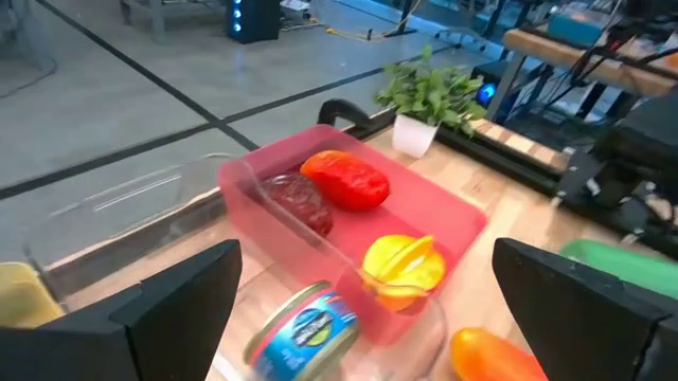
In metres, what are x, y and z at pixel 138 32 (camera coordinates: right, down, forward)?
(-1.885, -1.505, 3.155)

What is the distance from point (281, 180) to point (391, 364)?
0.681 feet

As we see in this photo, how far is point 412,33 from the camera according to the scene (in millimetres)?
4718

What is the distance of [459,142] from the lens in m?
0.618

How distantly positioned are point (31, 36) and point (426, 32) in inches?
164.97

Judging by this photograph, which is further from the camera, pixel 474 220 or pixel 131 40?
pixel 131 40

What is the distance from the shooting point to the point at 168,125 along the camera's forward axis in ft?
6.807

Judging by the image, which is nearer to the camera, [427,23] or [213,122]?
[213,122]

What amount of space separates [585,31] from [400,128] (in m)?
1.681

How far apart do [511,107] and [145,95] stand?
2512mm

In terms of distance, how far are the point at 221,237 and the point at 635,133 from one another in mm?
537

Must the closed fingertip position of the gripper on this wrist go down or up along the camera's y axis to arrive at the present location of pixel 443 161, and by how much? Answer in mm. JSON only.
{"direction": "up", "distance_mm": 75}

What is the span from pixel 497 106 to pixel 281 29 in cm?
291.0

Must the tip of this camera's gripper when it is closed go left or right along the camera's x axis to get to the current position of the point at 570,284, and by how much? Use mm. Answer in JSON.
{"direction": "right", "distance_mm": 41}

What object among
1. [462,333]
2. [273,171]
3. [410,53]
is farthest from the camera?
[410,53]

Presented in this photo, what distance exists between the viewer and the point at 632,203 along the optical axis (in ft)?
1.723

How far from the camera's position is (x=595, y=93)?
257.1cm

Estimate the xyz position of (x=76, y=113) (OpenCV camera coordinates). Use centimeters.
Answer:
(-156.3, -47.5, 200.7)

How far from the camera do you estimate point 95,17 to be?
130.12 inches

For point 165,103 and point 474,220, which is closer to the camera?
point 474,220

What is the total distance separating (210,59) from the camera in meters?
2.933

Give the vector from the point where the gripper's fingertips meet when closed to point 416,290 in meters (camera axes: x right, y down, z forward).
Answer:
(0.059, 0.069, 0.201)

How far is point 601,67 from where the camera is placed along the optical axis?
1467 mm

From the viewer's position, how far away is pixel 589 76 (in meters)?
1.501

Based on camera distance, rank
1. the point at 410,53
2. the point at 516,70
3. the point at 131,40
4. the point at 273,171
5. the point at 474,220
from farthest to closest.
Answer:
the point at 410,53 > the point at 131,40 > the point at 516,70 > the point at 273,171 > the point at 474,220

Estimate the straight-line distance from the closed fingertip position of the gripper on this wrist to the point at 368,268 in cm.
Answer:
22.4

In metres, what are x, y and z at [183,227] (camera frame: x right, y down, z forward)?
(-0.170, 0.036, 0.370)
